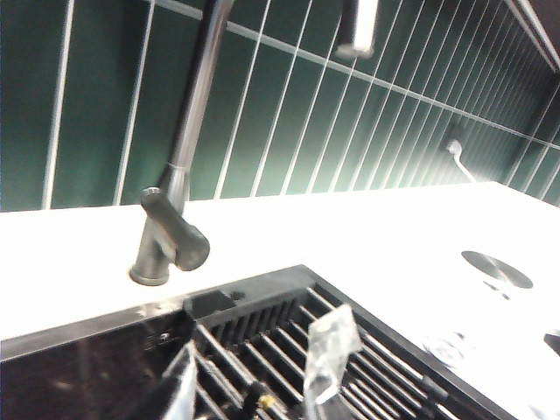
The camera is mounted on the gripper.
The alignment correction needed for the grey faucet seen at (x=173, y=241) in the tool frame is 10.2 centimeters to the left and 12.9 centimeters down.
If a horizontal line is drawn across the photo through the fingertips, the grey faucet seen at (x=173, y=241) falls above it.
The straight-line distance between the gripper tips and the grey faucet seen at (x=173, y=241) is 30.0 centimeters.
